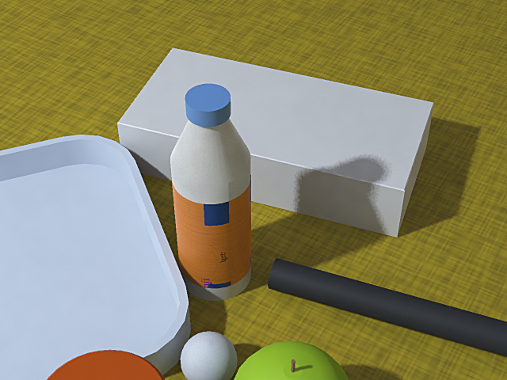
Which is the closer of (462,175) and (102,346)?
(102,346)

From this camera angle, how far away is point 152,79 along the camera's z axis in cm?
79.3

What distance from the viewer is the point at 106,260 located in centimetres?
70.5

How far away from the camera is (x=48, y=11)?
975mm

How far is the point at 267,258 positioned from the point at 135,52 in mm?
318

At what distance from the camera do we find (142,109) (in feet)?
2.499

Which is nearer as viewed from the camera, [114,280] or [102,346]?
[102,346]

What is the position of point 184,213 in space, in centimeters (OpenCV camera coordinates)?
(-4.9, 1.7, 62.2)

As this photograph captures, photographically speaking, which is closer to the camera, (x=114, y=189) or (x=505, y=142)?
(x=114, y=189)

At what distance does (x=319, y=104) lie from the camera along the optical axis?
76.6cm

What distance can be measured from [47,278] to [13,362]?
0.263ft

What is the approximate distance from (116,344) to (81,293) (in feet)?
0.193

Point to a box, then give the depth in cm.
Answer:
(293,138), 73.4 cm

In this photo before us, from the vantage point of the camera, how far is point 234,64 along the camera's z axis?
2.657 ft

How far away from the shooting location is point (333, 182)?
709mm

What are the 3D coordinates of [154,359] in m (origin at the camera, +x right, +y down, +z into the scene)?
(-0.069, 0.118, 0.610)

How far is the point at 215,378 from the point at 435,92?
40.9cm

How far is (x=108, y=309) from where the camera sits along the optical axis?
66.8cm
